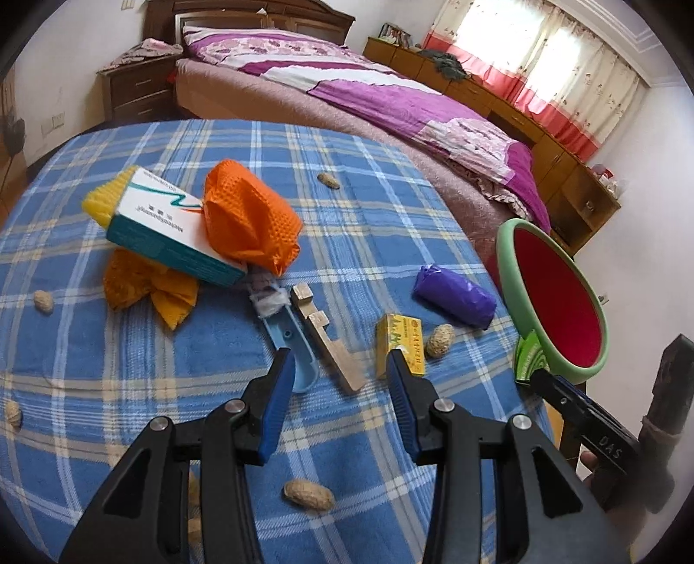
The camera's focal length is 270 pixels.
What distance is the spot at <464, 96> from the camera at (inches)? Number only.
83.1
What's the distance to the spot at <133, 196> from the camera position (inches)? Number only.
3.9
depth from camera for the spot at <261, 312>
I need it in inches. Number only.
6.0
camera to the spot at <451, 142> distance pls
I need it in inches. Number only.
25.5
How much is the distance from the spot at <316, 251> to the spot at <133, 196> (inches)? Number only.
5.5
